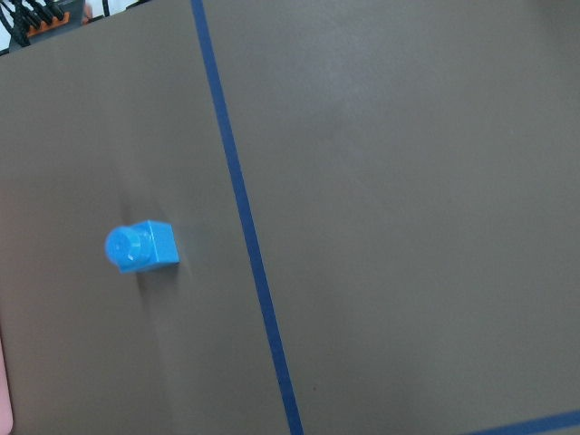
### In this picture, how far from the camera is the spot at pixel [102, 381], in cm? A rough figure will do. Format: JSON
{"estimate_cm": 34}

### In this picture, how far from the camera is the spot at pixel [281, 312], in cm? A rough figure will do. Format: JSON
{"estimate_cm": 32}

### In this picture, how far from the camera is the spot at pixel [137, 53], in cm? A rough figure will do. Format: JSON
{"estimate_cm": 36}

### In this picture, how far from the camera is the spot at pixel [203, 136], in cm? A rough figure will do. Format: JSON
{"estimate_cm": 35}

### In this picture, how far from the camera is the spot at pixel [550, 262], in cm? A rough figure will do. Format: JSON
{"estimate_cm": 30}

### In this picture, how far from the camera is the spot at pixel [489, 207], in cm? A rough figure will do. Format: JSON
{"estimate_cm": 31}

